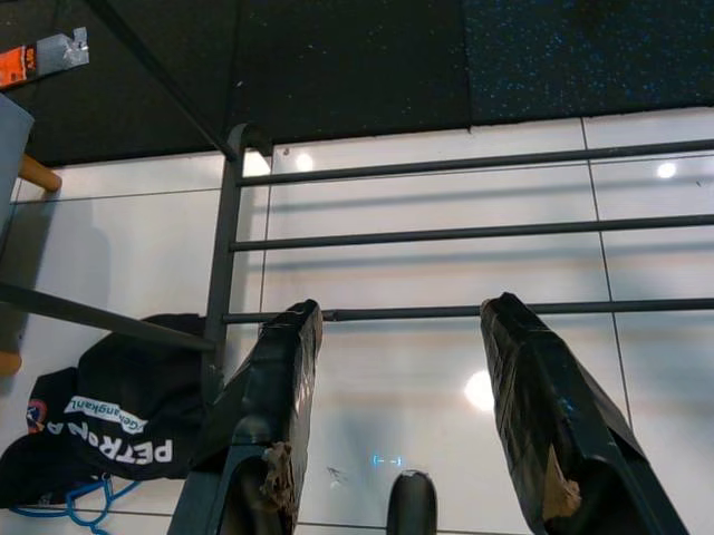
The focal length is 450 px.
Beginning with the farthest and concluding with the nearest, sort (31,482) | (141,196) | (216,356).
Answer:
(141,196) → (31,482) → (216,356)

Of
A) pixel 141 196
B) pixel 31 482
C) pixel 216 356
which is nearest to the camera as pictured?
pixel 216 356

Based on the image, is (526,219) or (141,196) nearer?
(526,219)

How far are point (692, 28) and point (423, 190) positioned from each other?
47.5 cm

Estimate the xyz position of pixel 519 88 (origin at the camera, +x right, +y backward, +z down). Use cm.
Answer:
(25.7, -71.9, -28.7)

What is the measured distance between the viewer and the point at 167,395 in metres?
0.639

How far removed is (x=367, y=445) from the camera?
62.3cm

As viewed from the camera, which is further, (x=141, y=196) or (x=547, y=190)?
(x=141, y=196)

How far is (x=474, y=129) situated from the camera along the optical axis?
72.5 cm

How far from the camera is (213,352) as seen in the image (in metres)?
0.566

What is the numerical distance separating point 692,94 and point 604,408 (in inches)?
31.49

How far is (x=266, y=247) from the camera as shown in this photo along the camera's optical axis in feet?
2.001

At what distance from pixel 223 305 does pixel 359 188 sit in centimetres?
29.0

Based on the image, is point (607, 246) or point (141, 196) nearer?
point (607, 246)

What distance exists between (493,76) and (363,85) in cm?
21.7

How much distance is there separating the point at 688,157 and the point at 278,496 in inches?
31.04

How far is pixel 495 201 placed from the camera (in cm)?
68.8

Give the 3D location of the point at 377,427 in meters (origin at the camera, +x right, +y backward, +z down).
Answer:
(0.026, -0.627, 0.222)

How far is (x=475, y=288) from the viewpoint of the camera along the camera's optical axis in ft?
2.146

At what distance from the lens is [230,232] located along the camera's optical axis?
627 millimetres

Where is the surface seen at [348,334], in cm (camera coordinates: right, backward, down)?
(-1.5, -67.0, 10.0)

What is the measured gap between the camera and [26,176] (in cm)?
79.6

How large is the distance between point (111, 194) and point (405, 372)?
0.622 m
